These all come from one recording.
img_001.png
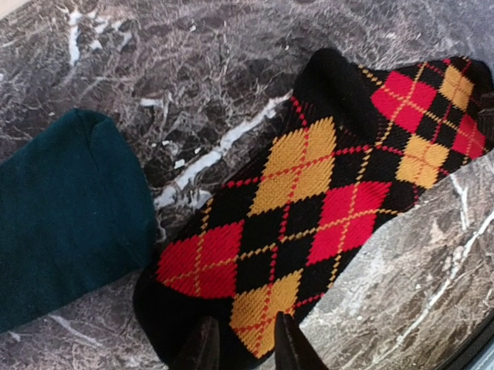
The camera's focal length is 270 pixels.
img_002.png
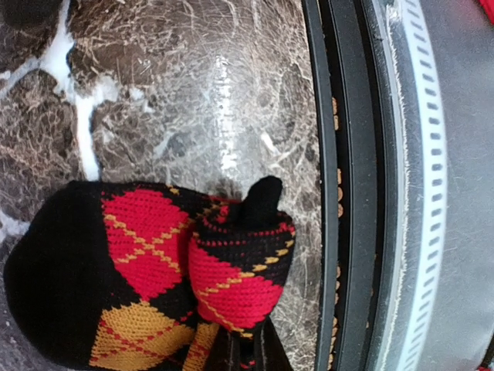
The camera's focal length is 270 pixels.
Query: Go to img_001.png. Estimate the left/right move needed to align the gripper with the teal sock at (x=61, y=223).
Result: left: 0.087 m
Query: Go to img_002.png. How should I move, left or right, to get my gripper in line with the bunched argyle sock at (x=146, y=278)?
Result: left
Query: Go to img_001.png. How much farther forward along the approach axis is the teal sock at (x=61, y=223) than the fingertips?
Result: about 0.027 m
